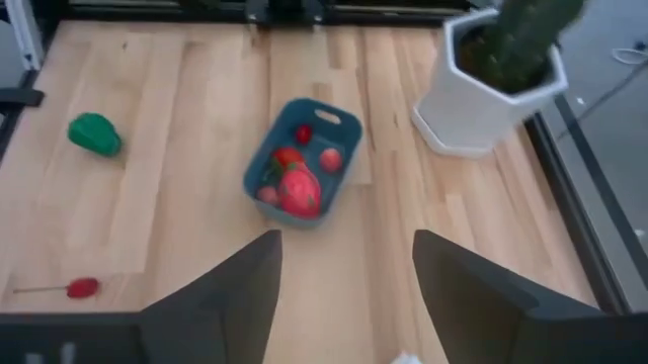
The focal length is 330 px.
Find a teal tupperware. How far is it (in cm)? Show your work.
Location: (338, 129)
Edge pixels: (262, 142), (343, 181)
Apparent span = √((343 − 262)² + (181 − 142)²) = 90 px
Actual span ≈ 11.5 cm
Depth = focal length × actual span / apparent span = 330 × 11.5 / 90 = 42.2 cm
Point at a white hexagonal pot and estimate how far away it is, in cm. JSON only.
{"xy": [497, 86], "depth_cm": 36.7}
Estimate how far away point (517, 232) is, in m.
0.421
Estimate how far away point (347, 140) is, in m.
0.438
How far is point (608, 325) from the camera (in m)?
0.043
